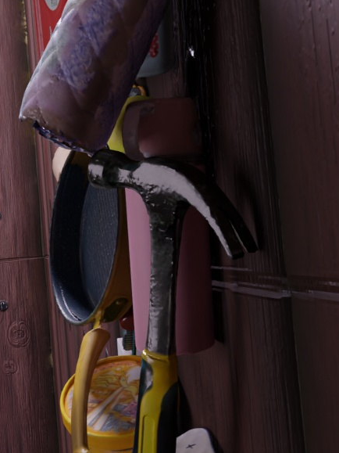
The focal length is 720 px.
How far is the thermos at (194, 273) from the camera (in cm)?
56.4
